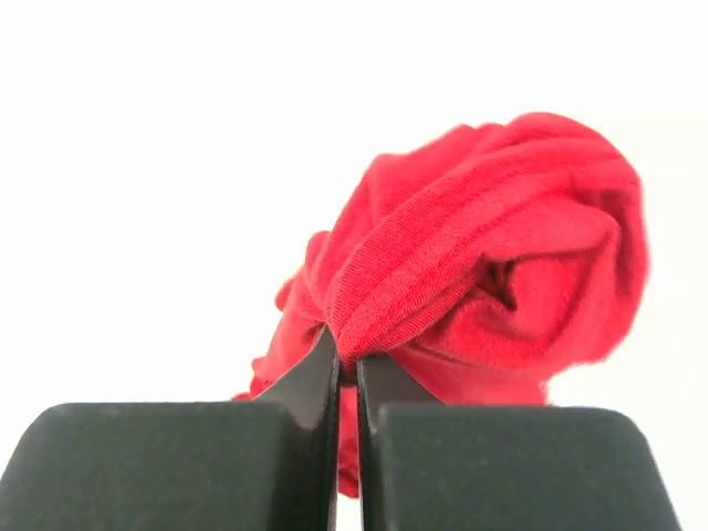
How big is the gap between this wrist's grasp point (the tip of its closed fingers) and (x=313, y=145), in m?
0.269

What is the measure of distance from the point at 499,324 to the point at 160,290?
40.0cm

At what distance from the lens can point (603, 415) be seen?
1.32 inches

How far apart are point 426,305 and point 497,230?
0.089 ft

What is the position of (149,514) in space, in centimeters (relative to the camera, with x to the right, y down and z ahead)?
(-1.4, 1.7, 2.9)

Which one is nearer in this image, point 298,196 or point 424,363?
point 424,363

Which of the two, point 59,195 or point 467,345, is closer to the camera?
point 467,345

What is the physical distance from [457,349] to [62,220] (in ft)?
1.623

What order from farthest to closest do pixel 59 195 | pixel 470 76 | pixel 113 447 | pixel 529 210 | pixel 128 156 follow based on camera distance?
pixel 59 195 > pixel 128 156 > pixel 470 76 > pixel 529 210 > pixel 113 447

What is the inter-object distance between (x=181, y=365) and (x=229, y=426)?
422mm

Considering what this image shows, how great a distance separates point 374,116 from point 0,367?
0.428 meters

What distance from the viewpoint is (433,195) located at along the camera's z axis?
0.376 ft

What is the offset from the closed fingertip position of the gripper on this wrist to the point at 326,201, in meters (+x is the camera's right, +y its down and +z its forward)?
(-0.024, -0.083, 0.255)

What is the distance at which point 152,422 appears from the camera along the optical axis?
0.033 meters

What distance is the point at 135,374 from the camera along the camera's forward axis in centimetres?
41.4

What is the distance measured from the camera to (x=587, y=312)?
0.125 m

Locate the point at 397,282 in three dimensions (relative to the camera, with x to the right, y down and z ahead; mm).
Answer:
(11, 3, 107)

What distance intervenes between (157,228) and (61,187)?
0.094m

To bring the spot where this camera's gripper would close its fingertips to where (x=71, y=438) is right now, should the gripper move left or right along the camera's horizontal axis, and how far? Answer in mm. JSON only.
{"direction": "left", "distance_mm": 20}

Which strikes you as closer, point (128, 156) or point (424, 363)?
point (424, 363)

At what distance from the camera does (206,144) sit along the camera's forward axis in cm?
38.4

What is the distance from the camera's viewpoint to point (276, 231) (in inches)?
17.10

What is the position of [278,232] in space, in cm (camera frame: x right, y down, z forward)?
(-7.6, -3.8, 43.5)

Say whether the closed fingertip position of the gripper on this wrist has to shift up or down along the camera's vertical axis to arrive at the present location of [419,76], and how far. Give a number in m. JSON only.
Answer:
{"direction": "up", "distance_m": 0.173}

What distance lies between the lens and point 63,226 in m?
0.472

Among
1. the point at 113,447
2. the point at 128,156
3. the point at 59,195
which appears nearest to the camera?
the point at 113,447

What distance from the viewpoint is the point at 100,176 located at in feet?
1.328
